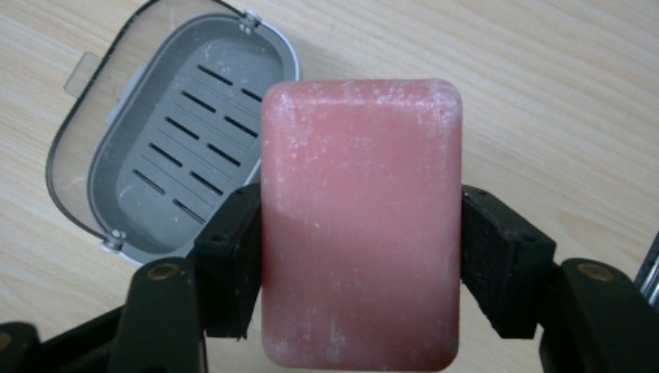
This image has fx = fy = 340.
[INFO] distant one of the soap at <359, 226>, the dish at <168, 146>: The dish.
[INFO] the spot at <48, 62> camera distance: 20.8cm.
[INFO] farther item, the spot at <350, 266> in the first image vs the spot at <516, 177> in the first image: The spot at <516, 177> in the first image.
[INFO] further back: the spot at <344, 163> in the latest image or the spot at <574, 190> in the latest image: The spot at <574, 190> in the latest image.
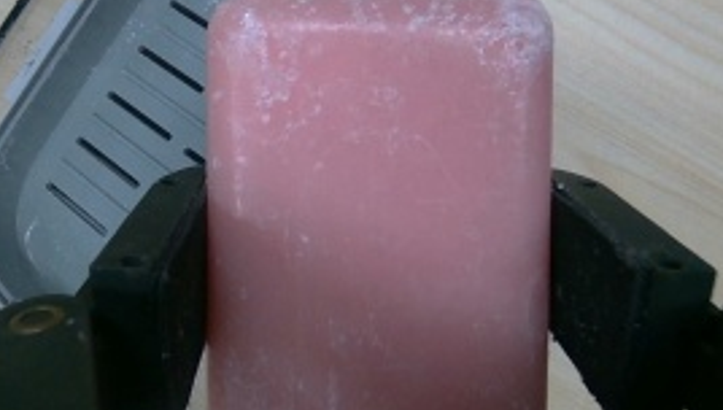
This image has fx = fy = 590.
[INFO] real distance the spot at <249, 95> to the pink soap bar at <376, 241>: 2.7cm.
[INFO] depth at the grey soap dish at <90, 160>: 16.8cm.
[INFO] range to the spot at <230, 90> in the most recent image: 8.1cm.
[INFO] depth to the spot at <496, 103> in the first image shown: 20.5cm.
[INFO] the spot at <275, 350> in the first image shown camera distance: 8.6cm.
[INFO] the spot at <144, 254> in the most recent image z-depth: 7.1cm.
